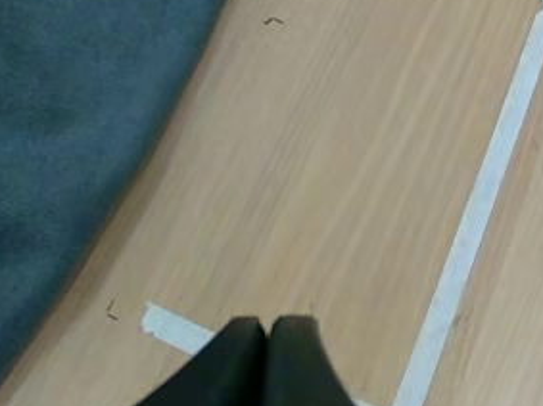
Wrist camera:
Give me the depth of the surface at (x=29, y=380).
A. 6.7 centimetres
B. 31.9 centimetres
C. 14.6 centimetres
B
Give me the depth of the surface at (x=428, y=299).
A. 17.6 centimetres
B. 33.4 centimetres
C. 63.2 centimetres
B
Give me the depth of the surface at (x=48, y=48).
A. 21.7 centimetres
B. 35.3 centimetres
B
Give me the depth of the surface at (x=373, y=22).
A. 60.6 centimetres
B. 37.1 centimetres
B
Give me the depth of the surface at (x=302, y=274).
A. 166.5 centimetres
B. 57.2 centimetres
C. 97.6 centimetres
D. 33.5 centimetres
D
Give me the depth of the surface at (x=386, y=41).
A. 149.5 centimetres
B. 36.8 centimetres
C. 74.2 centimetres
B
